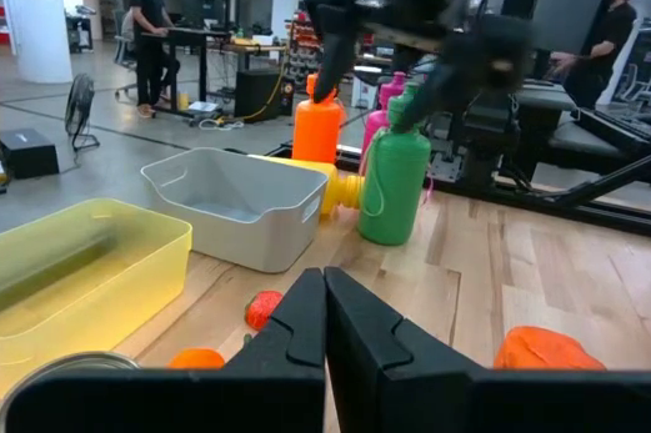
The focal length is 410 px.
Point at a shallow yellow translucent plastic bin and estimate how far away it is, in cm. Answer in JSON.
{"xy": [40, 295], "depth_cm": 36.2}
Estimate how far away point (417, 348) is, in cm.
6.3
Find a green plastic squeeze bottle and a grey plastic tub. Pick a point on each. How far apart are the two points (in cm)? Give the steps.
Green plastic squeeze bottle: pixel (399, 157), depth: about 46.8 cm
Grey plastic tub: pixel (246, 197), depth: about 55.6 cm
Gap in the image plane: about 19.0 cm
Depth gap = 55.6 - 46.8 = 8.8 cm
Distance = sqrt(gap in the image plane^2 + depth gap^2) = sqrt(19.0^2 + 8.8^2) = 20.9 cm
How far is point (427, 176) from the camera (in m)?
0.724
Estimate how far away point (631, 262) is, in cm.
52.6
